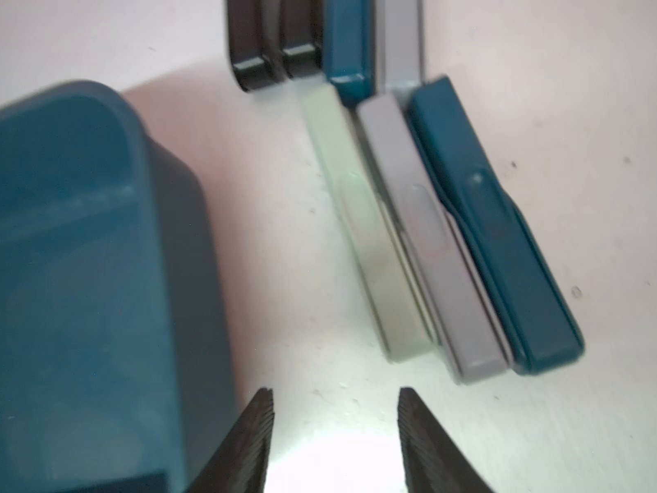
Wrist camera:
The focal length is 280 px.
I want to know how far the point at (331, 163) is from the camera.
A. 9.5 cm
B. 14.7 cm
B. 14.7 cm
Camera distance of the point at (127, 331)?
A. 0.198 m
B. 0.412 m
A. 0.198 m
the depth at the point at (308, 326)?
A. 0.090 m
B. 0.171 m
B. 0.171 m
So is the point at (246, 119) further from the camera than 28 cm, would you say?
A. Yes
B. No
B. No
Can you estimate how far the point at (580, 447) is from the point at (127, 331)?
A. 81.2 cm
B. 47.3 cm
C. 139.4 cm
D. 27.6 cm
D. 27.6 cm
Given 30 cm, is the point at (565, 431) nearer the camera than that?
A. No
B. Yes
B. Yes
